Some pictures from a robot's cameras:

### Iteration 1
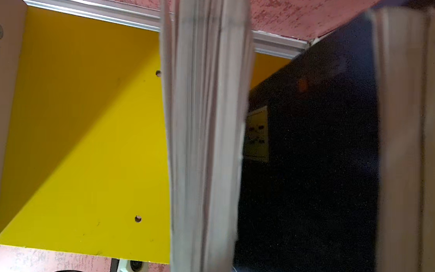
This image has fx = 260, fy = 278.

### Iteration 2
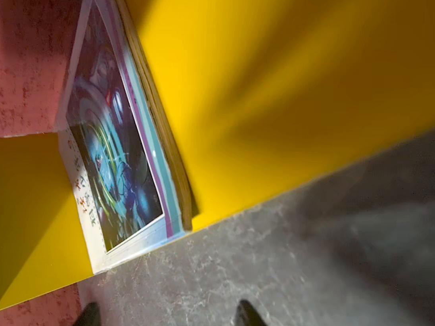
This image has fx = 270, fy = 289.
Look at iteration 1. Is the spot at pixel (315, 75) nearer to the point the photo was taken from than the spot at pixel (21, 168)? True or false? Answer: true
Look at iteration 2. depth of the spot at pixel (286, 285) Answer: About 12.0 centimeters.
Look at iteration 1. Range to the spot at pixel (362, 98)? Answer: 8.3 centimeters from the camera.
